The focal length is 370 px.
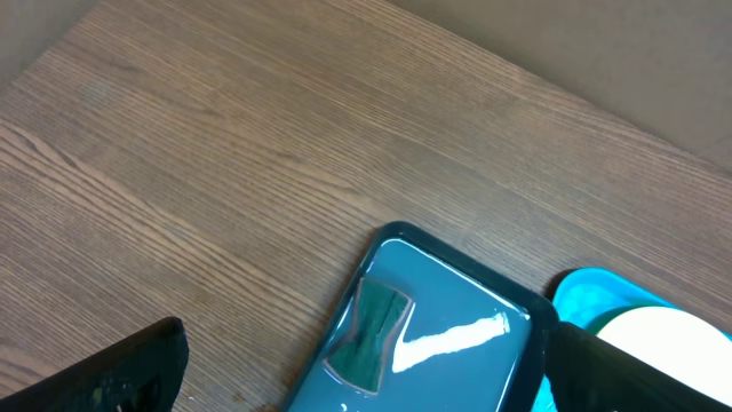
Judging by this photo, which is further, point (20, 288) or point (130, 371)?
point (20, 288)

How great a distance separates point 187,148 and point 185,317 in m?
0.176

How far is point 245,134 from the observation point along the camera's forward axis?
408mm

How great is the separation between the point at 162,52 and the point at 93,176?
165mm

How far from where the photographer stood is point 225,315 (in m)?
0.349

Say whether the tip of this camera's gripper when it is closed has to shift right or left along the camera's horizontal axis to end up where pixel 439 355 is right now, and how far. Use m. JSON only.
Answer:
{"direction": "right", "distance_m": 0.069}

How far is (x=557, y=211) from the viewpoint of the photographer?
414 mm

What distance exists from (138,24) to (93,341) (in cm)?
35.9

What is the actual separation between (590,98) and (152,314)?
553 mm

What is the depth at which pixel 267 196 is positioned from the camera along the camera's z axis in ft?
1.276

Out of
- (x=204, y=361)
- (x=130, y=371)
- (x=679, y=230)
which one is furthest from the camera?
(x=679, y=230)

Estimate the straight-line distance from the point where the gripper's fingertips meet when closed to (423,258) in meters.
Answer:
0.289

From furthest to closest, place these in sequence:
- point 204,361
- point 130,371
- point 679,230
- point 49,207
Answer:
point 679,230, point 49,207, point 204,361, point 130,371

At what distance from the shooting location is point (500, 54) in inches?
19.07

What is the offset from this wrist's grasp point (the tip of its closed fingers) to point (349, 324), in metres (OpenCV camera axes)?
(-0.016, 0.075, 0.250)

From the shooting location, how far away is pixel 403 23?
0.479 meters

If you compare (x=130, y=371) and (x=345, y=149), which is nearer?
(x=130, y=371)

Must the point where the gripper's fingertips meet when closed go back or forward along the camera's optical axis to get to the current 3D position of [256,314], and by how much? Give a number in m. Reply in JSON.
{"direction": "forward", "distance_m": 0.257}

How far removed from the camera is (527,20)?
1.411ft

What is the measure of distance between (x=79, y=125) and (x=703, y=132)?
0.701m

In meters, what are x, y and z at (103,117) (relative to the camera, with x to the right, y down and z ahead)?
(-0.288, -0.098, 0.400)

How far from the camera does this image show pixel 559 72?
0.463 m

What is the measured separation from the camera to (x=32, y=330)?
0.330 m

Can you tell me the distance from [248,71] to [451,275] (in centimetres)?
32.5

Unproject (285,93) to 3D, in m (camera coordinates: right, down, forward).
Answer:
(-0.095, -0.132, 0.429)

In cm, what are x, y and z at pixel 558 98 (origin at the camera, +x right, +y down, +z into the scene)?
(24.0, -13.6, 46.4)
